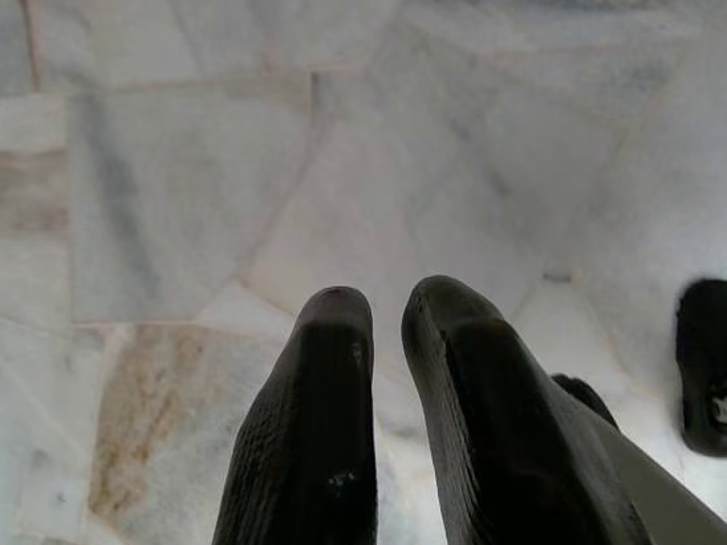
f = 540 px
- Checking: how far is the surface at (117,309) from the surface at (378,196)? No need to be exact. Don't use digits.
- thirty-nine centimetres
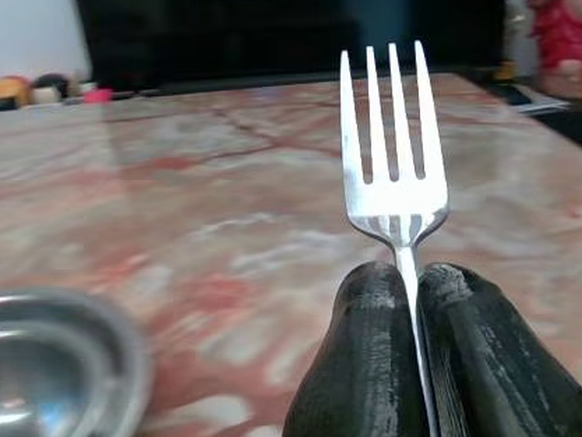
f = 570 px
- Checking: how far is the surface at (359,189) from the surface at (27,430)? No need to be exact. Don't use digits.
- eighteen centimetres
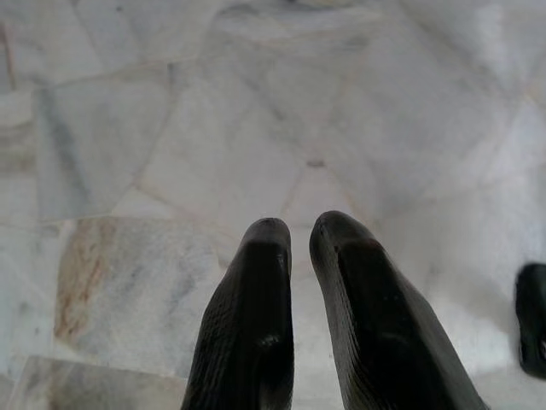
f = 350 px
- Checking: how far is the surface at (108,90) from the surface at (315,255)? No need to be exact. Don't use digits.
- eighty-eight centimetres
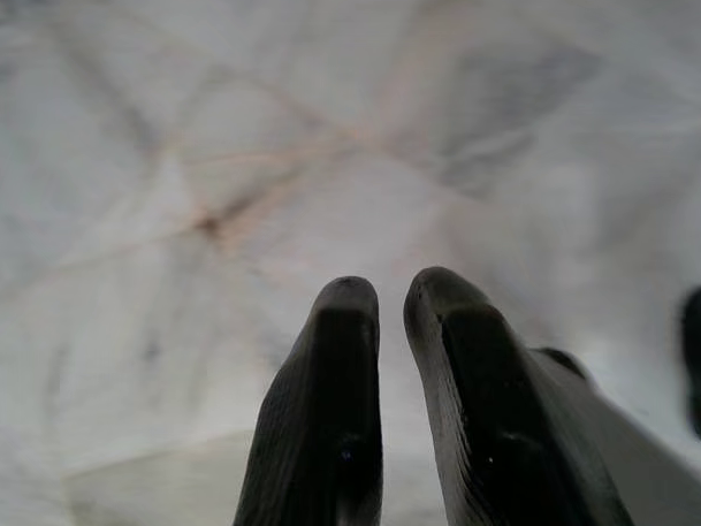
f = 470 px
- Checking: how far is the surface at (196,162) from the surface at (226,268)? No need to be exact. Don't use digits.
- nineteen centimetres
